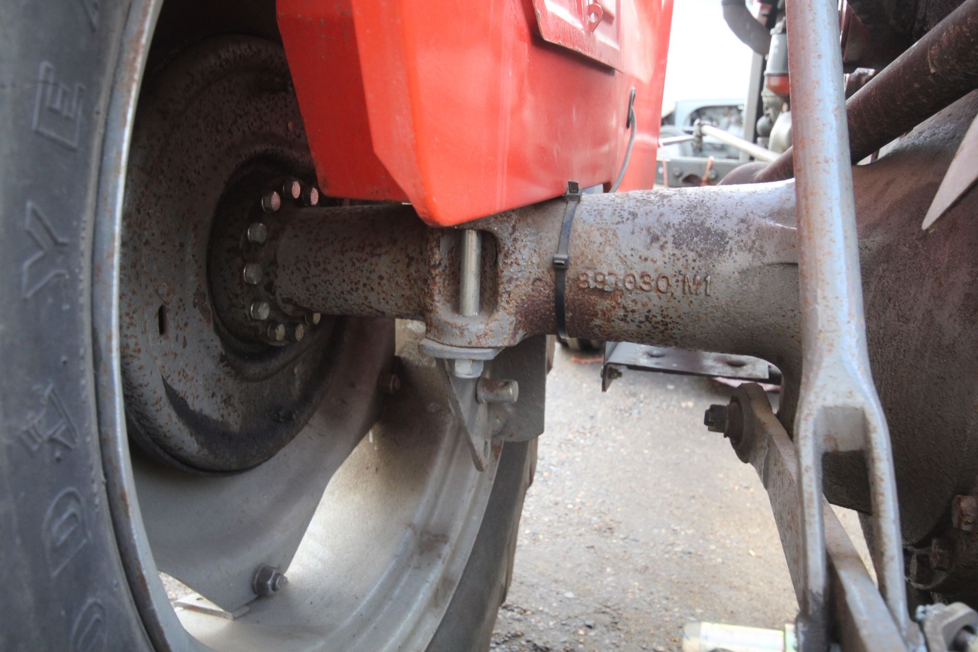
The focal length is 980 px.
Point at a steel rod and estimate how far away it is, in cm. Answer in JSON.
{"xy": [470, 273], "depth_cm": 81.2}
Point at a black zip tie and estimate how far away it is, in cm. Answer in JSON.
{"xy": [565, 255], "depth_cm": 83.0}
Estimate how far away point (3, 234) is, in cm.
49.6
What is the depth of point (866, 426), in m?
0.600
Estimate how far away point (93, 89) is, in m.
0.524
